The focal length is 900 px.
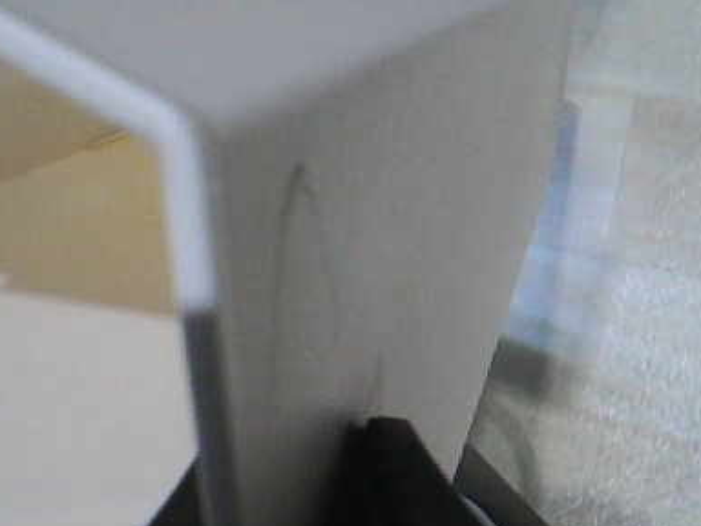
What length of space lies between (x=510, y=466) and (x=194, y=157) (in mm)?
884

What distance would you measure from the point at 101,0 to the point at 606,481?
0.726 metres

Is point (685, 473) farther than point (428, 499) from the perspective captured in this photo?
Yes

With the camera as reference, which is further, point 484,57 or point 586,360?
point 586,360

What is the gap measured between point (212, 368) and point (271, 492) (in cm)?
1.9

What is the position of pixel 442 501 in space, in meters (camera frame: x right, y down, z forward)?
(0.010, 0.025, 0.094)

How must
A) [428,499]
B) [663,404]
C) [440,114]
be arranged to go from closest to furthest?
[428,499] → [440,114] → [663,404]

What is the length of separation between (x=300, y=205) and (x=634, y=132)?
68.2 cm

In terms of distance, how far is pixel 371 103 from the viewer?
97 mm

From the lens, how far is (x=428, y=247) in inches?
5.78

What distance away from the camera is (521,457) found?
103.2 cm

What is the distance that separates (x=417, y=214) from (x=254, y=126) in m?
0.065

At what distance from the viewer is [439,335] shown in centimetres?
16.8

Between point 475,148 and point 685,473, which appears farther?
point 685,473

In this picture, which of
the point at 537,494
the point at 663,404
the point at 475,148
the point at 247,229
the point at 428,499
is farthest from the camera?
the point at 537,494

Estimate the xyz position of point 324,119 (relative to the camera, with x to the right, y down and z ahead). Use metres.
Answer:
(-0.002, -0.013, 0.084)

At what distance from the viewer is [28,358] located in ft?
1.148

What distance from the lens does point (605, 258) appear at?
2.298 ft

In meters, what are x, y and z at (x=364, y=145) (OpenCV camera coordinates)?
(0.002, -0.013, 0.098)

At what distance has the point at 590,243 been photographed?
28.00 inches

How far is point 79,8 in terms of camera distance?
0.081 m

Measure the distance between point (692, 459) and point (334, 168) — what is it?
0.661 meters

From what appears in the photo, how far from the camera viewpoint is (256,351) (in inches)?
3.11
